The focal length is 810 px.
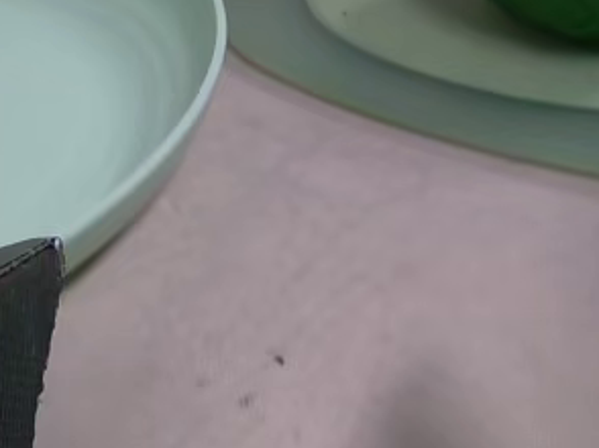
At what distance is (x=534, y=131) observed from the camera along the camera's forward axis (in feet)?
0.638

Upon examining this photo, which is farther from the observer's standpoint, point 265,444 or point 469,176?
point 469,176

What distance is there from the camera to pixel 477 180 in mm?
186

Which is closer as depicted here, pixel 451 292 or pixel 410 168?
pixel 451 292

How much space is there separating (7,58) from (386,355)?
14.1 centimetres

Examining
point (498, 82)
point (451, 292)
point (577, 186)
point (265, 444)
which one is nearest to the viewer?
point (265, 444)

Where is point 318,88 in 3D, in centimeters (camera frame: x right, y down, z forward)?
(0.5, -3.6, 21.2)

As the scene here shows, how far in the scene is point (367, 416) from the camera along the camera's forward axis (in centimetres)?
14.2

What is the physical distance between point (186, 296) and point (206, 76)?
4.8 cm

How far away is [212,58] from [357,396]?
0.267 feet

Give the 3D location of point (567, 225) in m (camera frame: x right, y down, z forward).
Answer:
(0.057, 0.000, 0.175)

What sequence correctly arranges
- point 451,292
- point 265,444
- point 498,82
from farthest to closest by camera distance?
point 498,82
point 451,292
point 265,444

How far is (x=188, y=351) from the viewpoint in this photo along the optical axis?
153 mm

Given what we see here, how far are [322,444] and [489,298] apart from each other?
0.047 metres

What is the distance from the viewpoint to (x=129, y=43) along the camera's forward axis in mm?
219

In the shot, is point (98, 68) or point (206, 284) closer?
point (206, 284)

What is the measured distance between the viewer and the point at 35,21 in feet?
0.766

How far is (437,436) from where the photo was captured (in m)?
0.139

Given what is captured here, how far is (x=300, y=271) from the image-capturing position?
16.7 centimetres

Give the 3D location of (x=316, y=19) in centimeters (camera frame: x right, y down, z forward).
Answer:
(0.5, -6.0, 23.4)

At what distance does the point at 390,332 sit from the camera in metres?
0.155

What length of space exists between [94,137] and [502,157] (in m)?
0.098

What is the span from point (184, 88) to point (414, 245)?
0.069 metres
